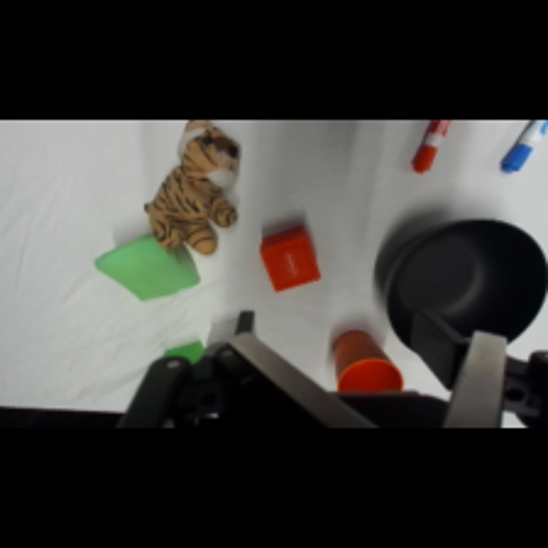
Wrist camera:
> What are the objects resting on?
A white cloth-like surface
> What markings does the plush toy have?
It has dark stripes on its orange-brown fur.
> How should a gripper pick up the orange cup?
Grip it gently, without crushing it
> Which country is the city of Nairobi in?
Nairobi is in Kenya.
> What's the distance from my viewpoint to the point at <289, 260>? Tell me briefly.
Maybe 33.8 cm.
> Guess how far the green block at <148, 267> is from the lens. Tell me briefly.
It's about 34.7 cm away.
